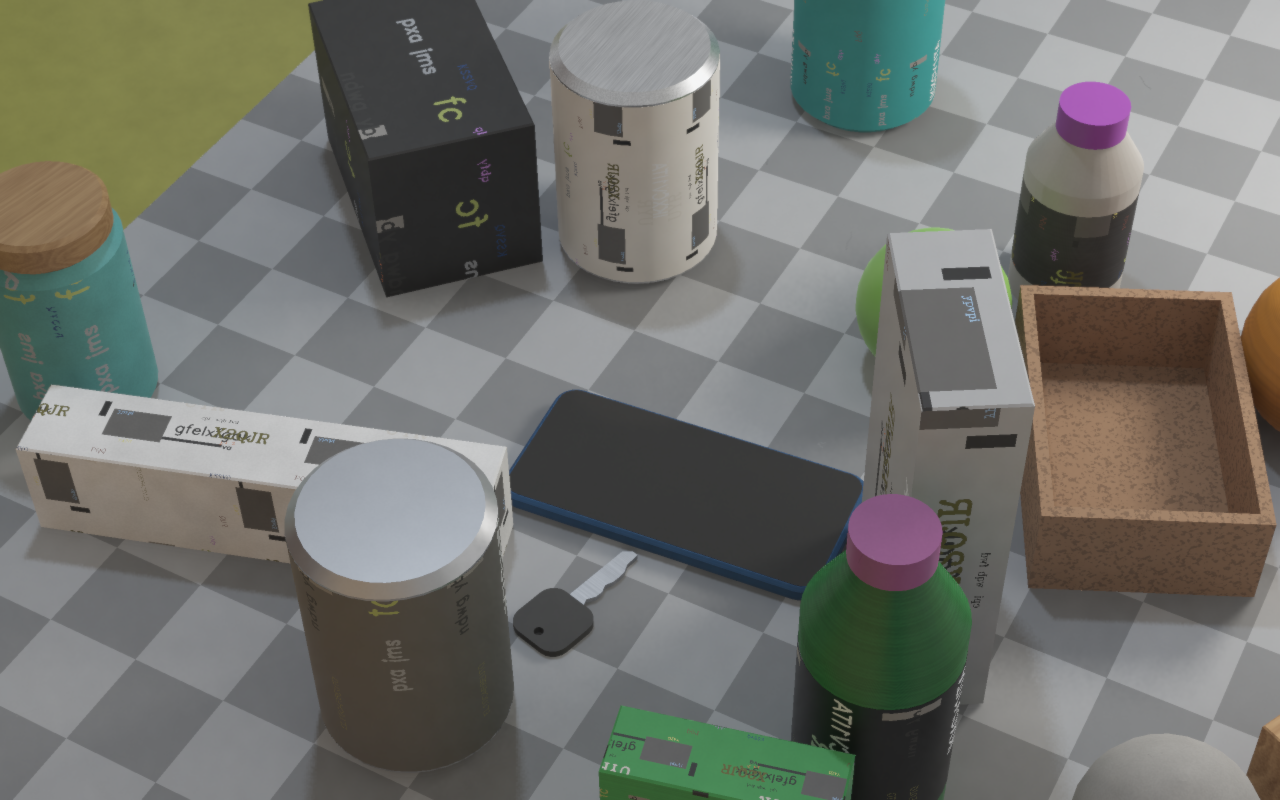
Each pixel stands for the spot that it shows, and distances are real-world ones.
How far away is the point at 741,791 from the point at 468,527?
12.9 cm

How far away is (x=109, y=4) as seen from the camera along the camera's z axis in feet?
7.962

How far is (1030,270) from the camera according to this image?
94.4 centimetres

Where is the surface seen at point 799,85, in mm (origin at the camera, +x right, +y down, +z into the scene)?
(79, -155, 1046)

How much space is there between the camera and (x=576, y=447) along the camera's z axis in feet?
2.926

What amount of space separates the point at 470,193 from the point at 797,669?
0.310 m

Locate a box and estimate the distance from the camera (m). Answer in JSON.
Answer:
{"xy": [953, 412], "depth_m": 0.690}

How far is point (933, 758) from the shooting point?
0.733 m

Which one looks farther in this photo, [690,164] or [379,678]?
[690,164]

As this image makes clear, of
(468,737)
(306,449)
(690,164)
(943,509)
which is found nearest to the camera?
(943,509)

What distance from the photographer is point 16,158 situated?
223.6 cm

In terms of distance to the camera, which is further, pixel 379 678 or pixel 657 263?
pixel 657 263

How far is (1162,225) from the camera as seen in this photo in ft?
3.272

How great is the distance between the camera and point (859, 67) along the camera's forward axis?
1.013 m

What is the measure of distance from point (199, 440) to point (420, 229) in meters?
0.159

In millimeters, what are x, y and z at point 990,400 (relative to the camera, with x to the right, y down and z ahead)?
(114, 0, 691)

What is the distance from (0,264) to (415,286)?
0.650 feet

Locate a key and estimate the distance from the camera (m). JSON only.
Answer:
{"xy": [567, 610], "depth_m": 0.837}

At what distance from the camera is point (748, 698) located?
0.811 meters
